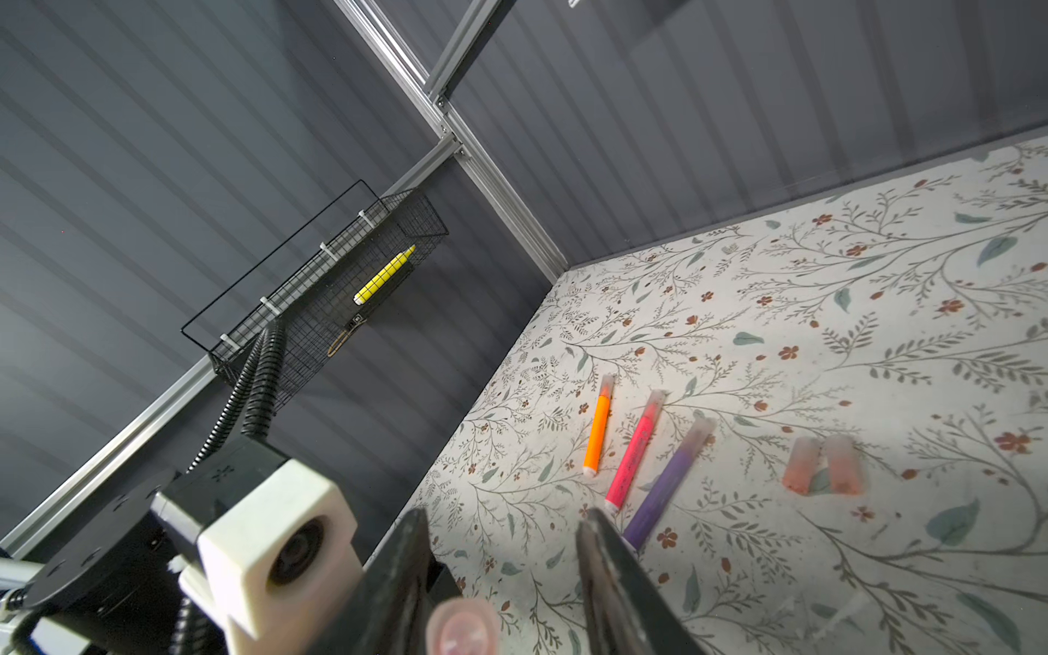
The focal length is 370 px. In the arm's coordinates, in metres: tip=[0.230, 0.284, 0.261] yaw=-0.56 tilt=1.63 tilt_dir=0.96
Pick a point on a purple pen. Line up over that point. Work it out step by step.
Purple pen: pixel (670, 476)
Going straight down, the gripper lands: below the image
Gap right in the image: about 0.013 m
Gap up in the image: about 0.186 m
Image right, in the arm's axes = (cos(yaw), sin(yaw)) = (cos(-0.56), sin(-0.56)) = (0.847, -0.531)
Image up, in the arm's axes = (-sin(yaw), cos(yaw)) = (0.531, 0.847)
Move = gap right * image right + gap up * image up = 0.013 * (0.847, -0.531) + 0.186 * (0.531, 0.847) = (0.110, 0.151) m
Goal = tip + move = (0.230, 0.284) + (0.110, 0.151) = (0.340, 0.435) m
Distance to move = sqrt(0.110^2 + 0.151^2) = 0.187 m
Lined up already (within 0.02 m)? 0.187 >= 0.02, so no
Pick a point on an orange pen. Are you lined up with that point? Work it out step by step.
Orange pen: pixel (599, 432)
Going straight down, the gripper lands: below the image
Gap right in the image: about -0.036 m
Gap up in the image: about 0.283 m
Image right, in the arm's axes = (cos(yaw), sin(yaw)) = (cos(-0.56), sin(-0.56)) = (0.847, -0.531)
Image up, in the arm's axes = (-sin(yaw), cos(yaw)) = (0.531, 0.847)
Move = gap right * image right + gap up * image up = -0.036 * (0.847, -0.531) + 0.283 * (0.531, 0.847) = (0.120, 0.259) m
Goal = tip + move = (0.230, 0.284) + (0.120, 0.259) = (0.350, 0.543) m
Distance to move = sqrt(0.120^2 + 0.259^2) = 0.285 m
Lined up (within 0.02 m)? 0.285 >= 0.02, so no
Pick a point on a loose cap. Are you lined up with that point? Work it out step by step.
Loose cap: pixel (803, 465)
Going straight down, the gripper lands: below the image
Gap right in the image: about 0.101 m
Gap up in the image: about 0.140 m
Image right, in the arm's axes = (cos(yaw), sin(yaw)) = (cos(-0.56), sin(-0.56)) = (0.847, -0.531)
Image up, in the arm's axes = (-sin(yaw), cos(yaw)) = (0.531, 0.847)
Move = gap right * image right + gap up * image up = 0.101 * (0.847, -0.531) + 0.140 * (0.531, 0.847) = (0.160, 0.065) m
Goal = tip + move = (0.230, 0.284) + (0.160, 0.065) = (0.390, 0.349) m
Distance to move = sqrt(0.160^2 + 0.065^2) = 0.173 m
Lined up (within 0.02 m)? 0.173 >= 0.02, so no
